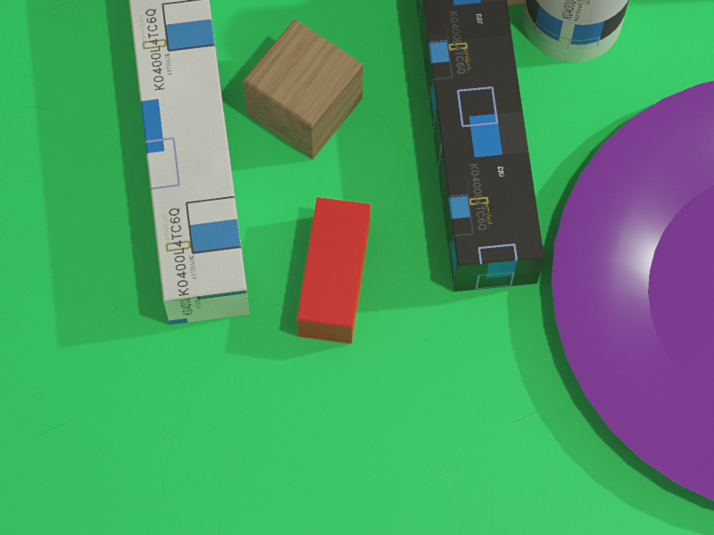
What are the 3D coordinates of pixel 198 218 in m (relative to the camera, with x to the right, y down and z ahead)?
(-0.078, -0.024, 0.970)

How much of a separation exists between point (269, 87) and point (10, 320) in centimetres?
17.5

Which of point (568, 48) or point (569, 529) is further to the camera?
point (568, 48)

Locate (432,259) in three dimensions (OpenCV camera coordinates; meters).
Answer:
(0.038, -0.004, 1.004)

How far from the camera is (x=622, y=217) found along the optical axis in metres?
1.001

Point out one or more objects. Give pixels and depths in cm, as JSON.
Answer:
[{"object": "block", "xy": [334, 270], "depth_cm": 97.3}]

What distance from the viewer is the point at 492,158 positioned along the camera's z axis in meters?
0.981

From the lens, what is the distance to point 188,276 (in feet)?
3.148

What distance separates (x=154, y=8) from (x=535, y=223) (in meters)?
0.224

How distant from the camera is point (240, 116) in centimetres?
103.1

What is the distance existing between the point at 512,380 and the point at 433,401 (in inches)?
1.62

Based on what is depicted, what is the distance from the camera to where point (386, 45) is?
41.16 inches

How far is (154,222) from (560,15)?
9.03 inches

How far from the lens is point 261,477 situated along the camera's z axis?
96.5 centimetres

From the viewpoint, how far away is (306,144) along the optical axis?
3.311 feet

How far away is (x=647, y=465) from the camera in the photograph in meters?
0.968
